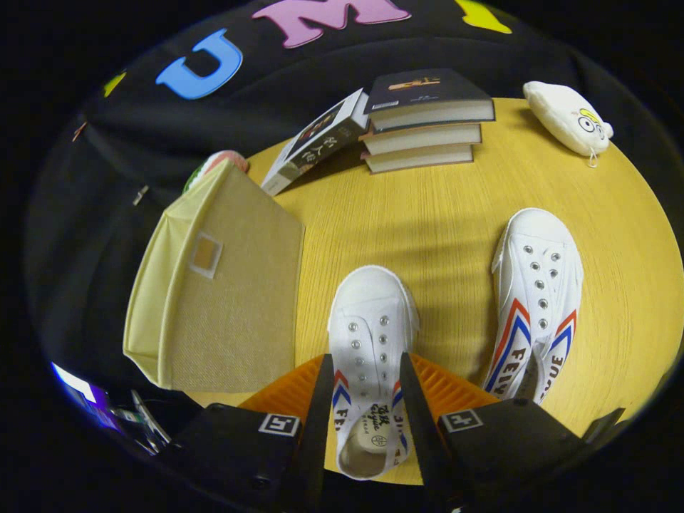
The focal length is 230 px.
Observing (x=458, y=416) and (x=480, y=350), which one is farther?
(x=480, y=350)

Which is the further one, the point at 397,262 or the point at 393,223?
the point at 393,223

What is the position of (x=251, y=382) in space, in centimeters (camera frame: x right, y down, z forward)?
(-9.6, 14.4, 19.1)

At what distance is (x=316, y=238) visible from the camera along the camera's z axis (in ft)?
1.146

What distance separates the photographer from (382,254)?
0.928 ft

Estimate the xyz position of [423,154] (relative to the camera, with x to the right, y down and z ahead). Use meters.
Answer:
(0.116, -0.175, 0.299)

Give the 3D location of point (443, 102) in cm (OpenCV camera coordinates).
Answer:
(11.7, -22.2, 20.8)

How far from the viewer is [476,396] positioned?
0.074 metres

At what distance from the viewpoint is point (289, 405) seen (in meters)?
0.081

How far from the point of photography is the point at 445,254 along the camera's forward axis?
0.799 ft

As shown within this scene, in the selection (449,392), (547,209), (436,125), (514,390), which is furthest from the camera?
(436,125)

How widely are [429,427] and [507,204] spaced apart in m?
0.285

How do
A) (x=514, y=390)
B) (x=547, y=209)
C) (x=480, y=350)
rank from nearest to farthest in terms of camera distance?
(x=514, y=390)
(x=480, y=350)
(x=547, y=209)

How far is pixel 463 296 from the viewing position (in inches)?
8.35

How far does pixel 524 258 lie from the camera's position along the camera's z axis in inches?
5.95

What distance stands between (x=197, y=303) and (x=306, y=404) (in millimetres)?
137

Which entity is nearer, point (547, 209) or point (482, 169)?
point (547, 209)

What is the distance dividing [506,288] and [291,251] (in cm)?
26.7

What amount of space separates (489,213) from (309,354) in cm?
29.6

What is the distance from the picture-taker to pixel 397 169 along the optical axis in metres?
0.341

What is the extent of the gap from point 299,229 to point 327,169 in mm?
170

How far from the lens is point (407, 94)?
0.804 feet

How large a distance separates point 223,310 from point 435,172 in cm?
33.9
